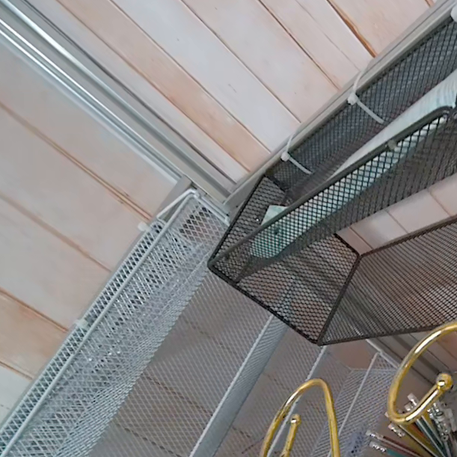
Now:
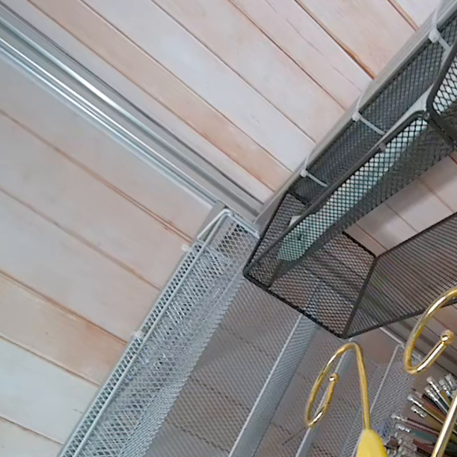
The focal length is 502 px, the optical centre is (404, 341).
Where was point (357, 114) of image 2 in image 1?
[353, 96]
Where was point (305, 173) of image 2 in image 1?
[287, 156]
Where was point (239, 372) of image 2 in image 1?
[198, 370]
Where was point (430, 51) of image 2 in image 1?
[450, 31]
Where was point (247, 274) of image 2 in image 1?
[213, 266]
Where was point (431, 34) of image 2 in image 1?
[453, 10]
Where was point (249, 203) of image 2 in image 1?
[219, 180]
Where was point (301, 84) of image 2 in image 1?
[289, 53]
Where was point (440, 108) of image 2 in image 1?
out of view
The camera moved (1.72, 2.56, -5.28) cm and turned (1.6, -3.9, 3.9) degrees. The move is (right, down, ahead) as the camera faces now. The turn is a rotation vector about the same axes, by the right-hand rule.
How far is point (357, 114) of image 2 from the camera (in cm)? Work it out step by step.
Same point in image 1: (353, 96)
Lens distortion: small, but non-square pixels can throw off triangulation
Depth by eye ≈ 41.9 cm
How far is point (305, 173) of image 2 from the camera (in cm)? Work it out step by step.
Same point in image 1: (287, 156)
Lens distortion: small, but non-square pixels can throw off triangulation
Depth by eye ≈ 51.0 cm
